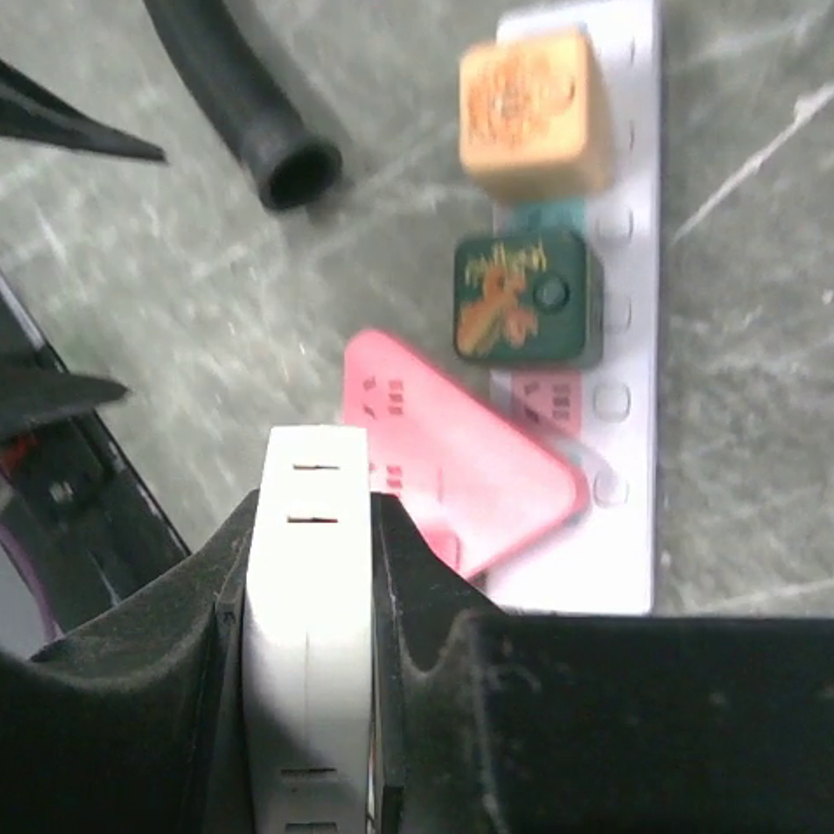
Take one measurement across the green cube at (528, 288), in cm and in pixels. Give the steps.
Actual span ≈ 5.7 cm
Endpoints: (528, 229), (528, 364)
Span in the image = 364 − 229 = 135 px
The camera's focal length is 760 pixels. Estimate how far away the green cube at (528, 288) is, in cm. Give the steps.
Depth = focal length × actual span ÷ span in the image = 760 × 5.7 ÷ 135 = 32.1 cm
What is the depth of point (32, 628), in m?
0.543
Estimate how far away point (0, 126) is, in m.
0.225
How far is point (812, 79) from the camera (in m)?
0.355
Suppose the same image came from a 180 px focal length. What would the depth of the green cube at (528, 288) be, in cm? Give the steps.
Depth = focal length × actual span ÷ span in the image = 180 × 5.7 ÷ 135 = 7.6 cm
